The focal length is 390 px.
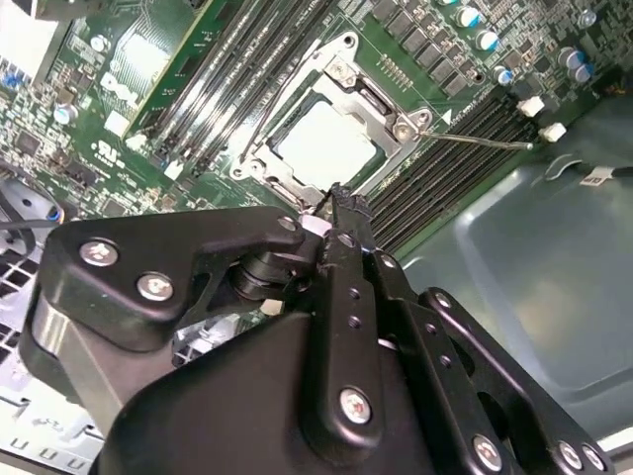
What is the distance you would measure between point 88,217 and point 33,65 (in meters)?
0.093

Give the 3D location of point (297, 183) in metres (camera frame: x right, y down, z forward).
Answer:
(-0.010, -0.030, 0.227)

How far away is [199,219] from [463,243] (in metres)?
0.178

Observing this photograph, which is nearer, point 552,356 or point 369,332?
point 369,332

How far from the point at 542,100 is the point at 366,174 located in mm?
98

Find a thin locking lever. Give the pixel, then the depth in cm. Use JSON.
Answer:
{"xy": [475, 140], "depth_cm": 21.3}

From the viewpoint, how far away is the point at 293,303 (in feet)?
0.362

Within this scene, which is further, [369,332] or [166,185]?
[166,185]

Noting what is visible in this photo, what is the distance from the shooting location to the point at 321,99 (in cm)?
20.2

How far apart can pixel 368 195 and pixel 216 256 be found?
16.0cm

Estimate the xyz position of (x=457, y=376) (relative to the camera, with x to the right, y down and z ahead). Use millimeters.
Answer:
(29, 29, 80)

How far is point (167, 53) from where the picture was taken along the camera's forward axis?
0.196 metres

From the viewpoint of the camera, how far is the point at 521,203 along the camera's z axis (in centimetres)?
21.5

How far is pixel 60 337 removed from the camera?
0.068 meters

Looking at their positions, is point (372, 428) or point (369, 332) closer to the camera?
point (372, 428)

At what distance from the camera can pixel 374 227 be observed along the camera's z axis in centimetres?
24.9

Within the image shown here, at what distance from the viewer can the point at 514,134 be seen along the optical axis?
21.1cm

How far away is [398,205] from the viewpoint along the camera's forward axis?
0.786 feet
